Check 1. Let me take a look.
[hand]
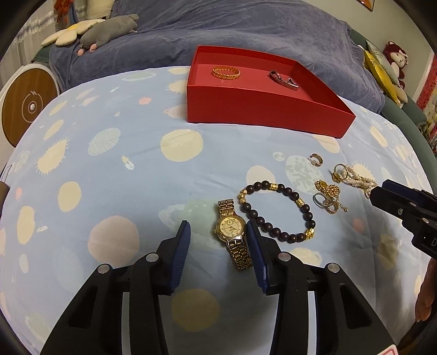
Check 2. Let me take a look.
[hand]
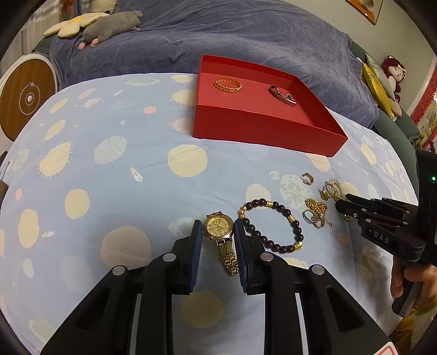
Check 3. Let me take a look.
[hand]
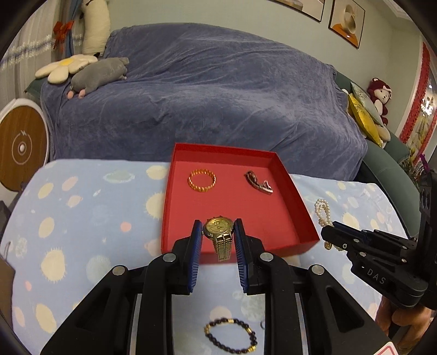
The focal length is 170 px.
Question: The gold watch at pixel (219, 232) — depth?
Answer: 116 millimeters

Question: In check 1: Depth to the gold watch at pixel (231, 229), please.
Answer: 120 millimeters

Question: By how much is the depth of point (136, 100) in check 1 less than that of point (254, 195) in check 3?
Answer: 133 millimeters

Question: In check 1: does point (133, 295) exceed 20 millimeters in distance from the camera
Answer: yes

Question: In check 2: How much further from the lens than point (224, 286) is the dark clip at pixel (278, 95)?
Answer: 197 millimeters

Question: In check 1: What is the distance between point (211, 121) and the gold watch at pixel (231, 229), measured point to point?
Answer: 132 millimeters

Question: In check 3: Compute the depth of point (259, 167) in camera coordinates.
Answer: 418 millimeters

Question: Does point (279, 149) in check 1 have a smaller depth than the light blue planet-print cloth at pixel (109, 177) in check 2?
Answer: no

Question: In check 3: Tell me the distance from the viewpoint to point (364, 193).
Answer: 439 millimeters

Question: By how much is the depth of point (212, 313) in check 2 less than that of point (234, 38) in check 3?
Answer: 804 millimeters

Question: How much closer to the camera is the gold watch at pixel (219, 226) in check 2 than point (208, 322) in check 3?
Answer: 45 millimeters

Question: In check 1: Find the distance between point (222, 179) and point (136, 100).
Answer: 192 millimeters

